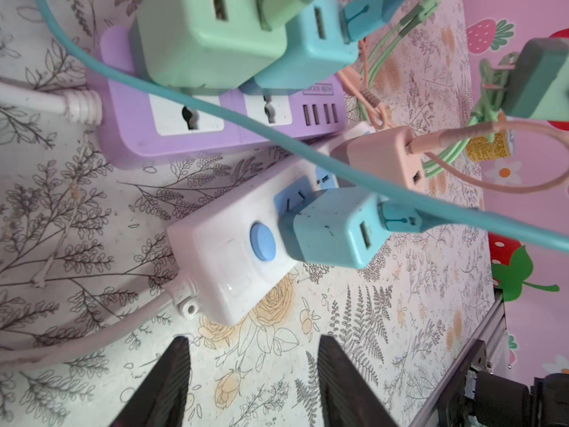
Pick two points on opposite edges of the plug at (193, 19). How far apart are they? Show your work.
Physical size ≈ 4.8 cm
Endpoints: (142, 1), (284, 51)
Apparent size = √((284 − 142)² + (51 − 1)²) = 151 px
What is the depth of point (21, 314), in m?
0.11
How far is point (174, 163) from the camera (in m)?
0.15
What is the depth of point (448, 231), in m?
0.42
